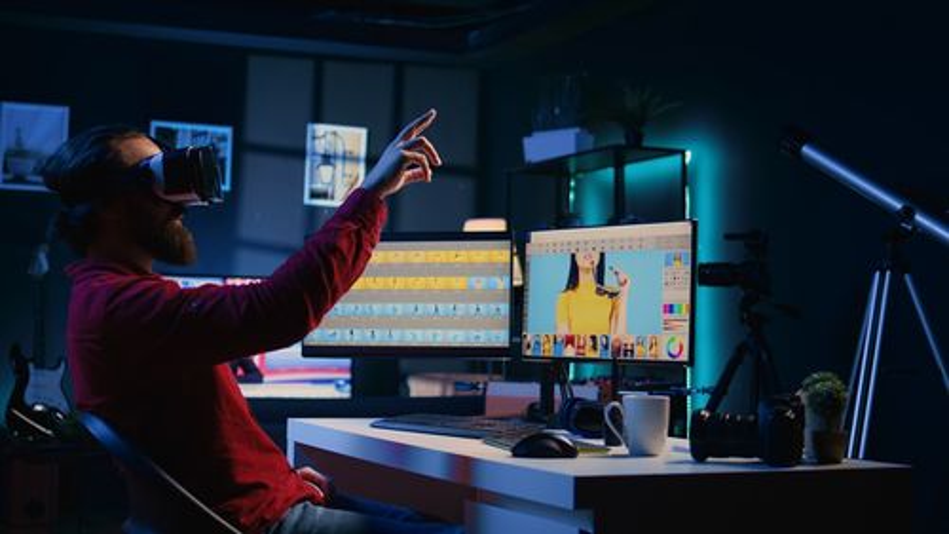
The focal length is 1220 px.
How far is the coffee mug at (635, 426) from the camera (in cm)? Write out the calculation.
Endpoints: (604, 420), (669, 420)
Actual size ≈ 11.0 cm
Size in pixels = 669 − 604 = 65 px
Depth = focal length × actual size ÷ size in pixels = 1220 × 11.0 ÷ 65 = 206.5 cm
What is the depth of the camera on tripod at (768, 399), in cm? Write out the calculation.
Endpoints: (746, 231), (746, 457)
Actual size ≈ 36.3 cm
Size in pixels = 457 − 231 = 226 px
Depth = focal length × actual size ÷ size in pixels = 1220 × 36.3 ÷ 226 = 196.0 cm
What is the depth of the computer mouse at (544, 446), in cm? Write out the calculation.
Endpoints: (510, 449), (578, 449)
Actual size ≈ 10.7 cm
Size in pixels = 578 − 510 = 68 px
Depth = focal length × actual size ÷ size in pixels = 1220 × 10.7 ÷ 68 = 192.0 cm
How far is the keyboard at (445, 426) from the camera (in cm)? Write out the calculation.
Endpoints: (371, 424), (541, 428)
Actual size ≈ 33.9 cm
Size in pixels = √((541 − 371)² + (428 − 424)²) = 170 px
Depth = focal length × actual size ÷ size in pixels = 1220 × 33.9 ÷ 170 = 243.3 cm
